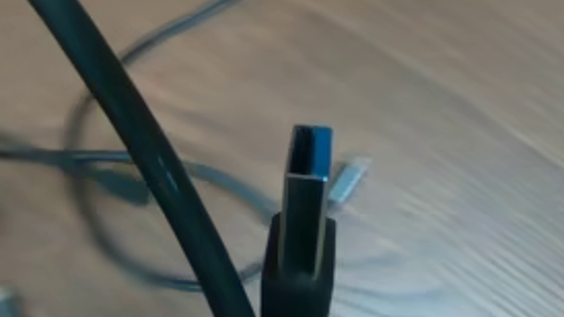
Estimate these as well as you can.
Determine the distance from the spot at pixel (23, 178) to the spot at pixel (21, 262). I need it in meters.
0.041 meters
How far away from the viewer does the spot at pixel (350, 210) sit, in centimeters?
34.0 centimeters
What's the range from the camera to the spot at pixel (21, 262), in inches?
12.5 inches
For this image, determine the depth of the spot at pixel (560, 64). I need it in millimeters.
373 millimeters
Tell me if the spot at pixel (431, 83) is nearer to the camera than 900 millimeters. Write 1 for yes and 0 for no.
1
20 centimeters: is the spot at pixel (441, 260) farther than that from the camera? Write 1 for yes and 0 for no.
1
